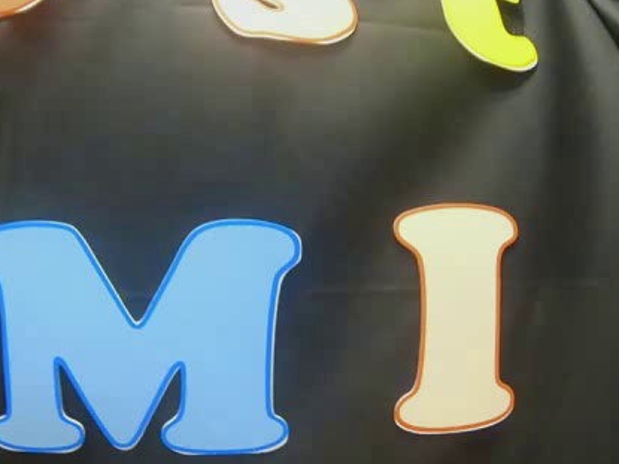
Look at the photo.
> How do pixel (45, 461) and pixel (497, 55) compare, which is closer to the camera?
pixel (45, 461)
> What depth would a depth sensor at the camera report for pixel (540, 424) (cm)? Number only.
53.4
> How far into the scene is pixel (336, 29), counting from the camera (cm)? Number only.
56.0
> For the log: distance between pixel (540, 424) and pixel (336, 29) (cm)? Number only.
62.0
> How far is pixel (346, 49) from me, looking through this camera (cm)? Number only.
55.6
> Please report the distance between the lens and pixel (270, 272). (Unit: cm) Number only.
48.4
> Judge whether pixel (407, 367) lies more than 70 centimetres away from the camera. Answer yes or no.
no
